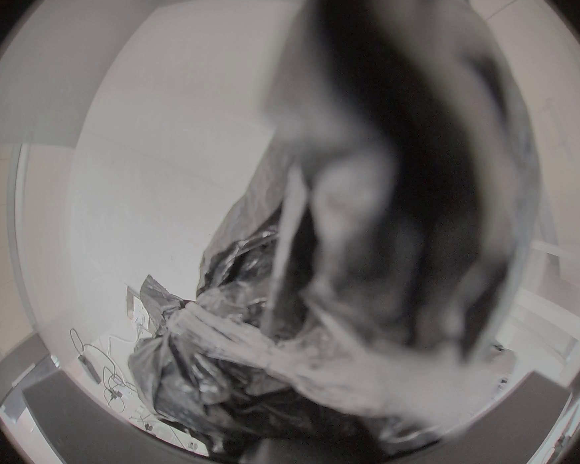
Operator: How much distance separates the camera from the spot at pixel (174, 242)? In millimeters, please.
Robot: 364 mm
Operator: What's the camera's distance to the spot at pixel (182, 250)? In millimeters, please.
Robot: 362 mm
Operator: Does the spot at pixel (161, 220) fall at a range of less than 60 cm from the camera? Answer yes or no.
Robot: Yes
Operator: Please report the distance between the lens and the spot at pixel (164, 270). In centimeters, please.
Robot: 36.3 cm
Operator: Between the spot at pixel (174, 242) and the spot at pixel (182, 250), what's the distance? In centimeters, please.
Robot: 3.0 cm
